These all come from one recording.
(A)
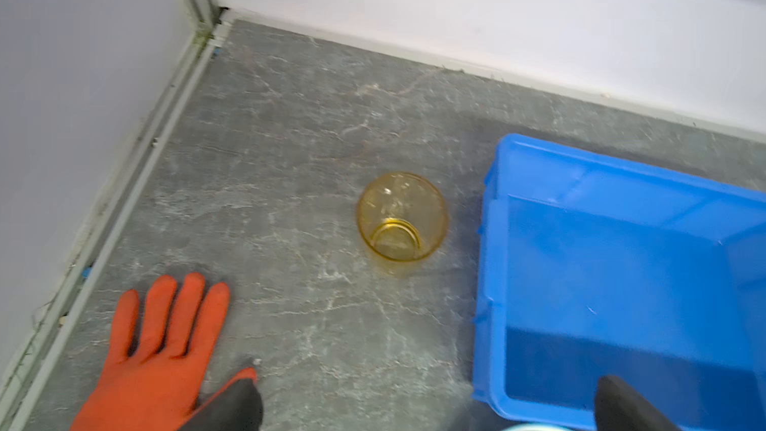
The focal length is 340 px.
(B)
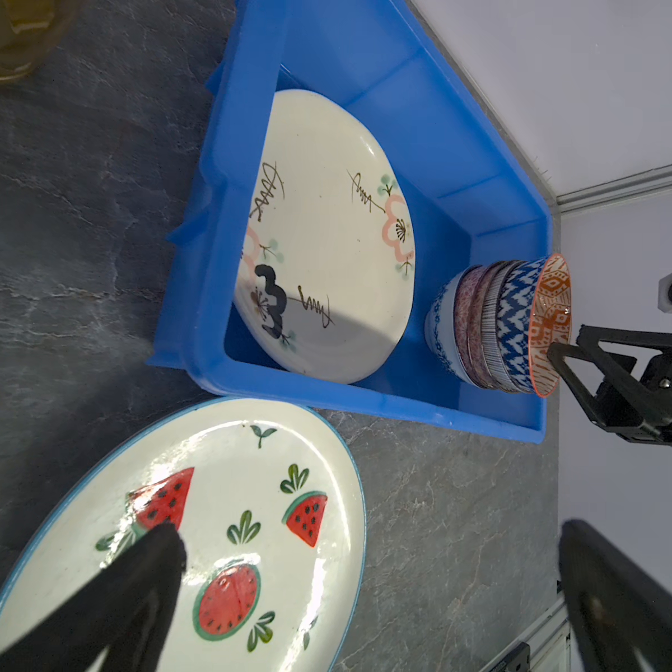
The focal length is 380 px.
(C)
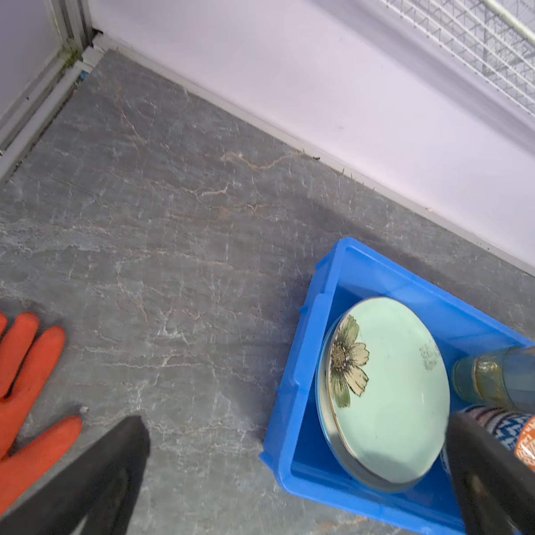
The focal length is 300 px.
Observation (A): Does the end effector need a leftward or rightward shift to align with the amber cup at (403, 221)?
Left.
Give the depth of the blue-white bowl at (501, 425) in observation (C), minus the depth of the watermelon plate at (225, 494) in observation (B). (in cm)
12.4 cm.
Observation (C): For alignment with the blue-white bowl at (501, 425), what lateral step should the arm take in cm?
24.1 cm to the right.
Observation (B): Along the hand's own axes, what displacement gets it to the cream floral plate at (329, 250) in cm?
2.2 cm to the left, 0.7 cm up, 23.2 cm forward.
